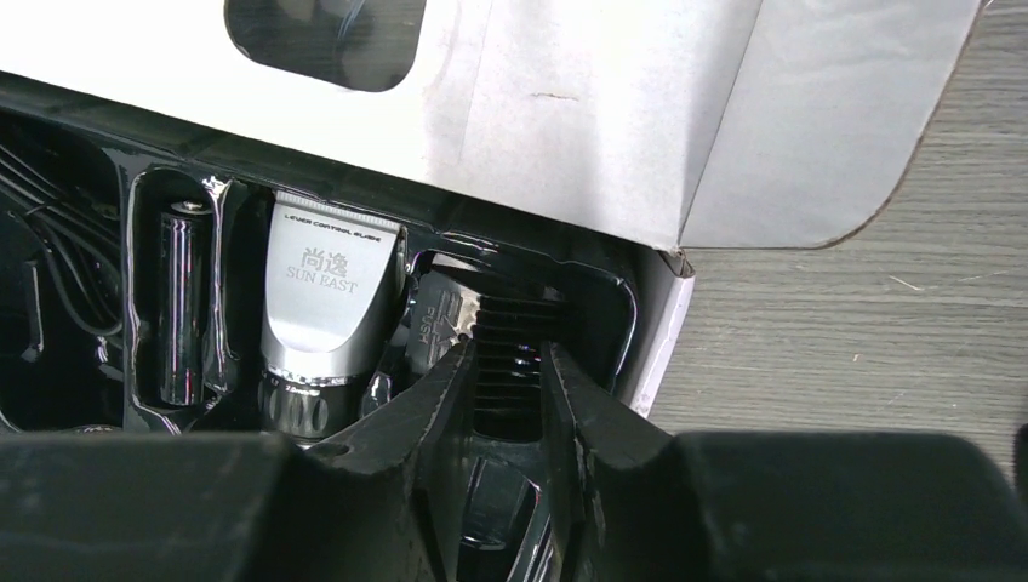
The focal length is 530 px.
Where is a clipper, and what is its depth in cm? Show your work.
Location: (333, 279)
Opposite edges: (265, 314), (391, 329)
Span in pixels = √((391 - 265)² + (329 - 314)²) = 127 px
Real span ≈ 3.8 cm
Distance = focal length × real span / span in pixels = 530 × 3.8 / 127 = 15.9 cm
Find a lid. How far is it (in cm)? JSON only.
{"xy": [701, 121], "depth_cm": 11.6}
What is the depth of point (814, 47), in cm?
9.0
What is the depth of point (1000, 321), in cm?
18.4
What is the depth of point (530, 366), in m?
0.153
